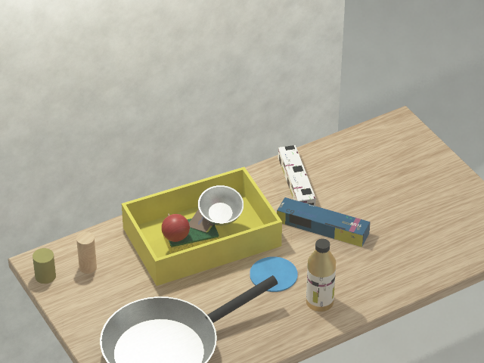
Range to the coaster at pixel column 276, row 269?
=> around 3.48 m
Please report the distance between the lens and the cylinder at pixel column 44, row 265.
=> around 3.41 m
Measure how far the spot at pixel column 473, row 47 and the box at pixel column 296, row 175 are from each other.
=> around 2.00 m
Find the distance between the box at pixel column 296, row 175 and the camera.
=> around 3.66 m
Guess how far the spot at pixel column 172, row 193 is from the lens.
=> around 3.57 m
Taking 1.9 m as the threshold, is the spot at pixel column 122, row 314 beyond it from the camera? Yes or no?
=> yes
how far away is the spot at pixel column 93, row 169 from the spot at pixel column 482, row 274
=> around 1.02 m
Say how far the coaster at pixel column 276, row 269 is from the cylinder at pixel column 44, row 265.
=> around 0.50 m
